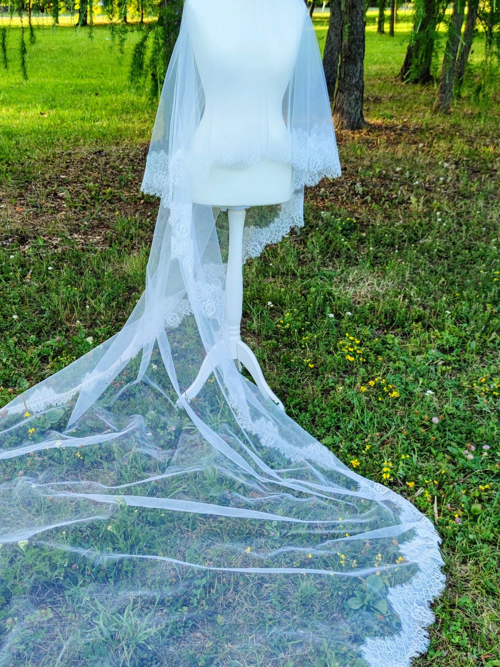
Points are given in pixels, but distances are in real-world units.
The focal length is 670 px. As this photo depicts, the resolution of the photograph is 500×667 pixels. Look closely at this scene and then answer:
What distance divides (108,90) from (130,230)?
6.09 meters

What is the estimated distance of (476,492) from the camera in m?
2.90

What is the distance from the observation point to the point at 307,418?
333 cm

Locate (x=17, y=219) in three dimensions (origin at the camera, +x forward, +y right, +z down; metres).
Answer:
(5.54, -1.97, -0.96)

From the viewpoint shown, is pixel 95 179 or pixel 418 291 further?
pixel 95 179

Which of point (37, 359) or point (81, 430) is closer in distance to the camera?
point (81, 430)

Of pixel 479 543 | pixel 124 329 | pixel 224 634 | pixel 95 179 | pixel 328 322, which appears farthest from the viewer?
pixel 95 179

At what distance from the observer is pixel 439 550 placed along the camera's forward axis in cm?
258

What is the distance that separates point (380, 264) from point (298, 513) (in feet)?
9.31

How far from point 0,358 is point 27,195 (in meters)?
2.94

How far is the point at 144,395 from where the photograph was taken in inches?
119

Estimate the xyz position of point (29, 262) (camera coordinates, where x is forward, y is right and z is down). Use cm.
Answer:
(476, -161, -51)

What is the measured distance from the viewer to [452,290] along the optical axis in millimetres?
4621

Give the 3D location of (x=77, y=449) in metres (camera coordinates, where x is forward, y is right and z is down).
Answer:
(2.72, -0.72, 0.48)

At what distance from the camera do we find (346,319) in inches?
165

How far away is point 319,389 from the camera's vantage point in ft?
11.6

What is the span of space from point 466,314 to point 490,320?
0.47 feet

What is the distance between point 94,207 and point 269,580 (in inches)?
172

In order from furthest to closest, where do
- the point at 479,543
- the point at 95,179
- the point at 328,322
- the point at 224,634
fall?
the point at 95,179
the point at 328,322
the point at 479,543
the point at 224,634

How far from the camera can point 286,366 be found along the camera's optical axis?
3.74m

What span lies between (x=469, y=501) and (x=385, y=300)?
5.87 feet

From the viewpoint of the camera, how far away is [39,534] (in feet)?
7.39

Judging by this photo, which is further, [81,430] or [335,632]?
[81,430]
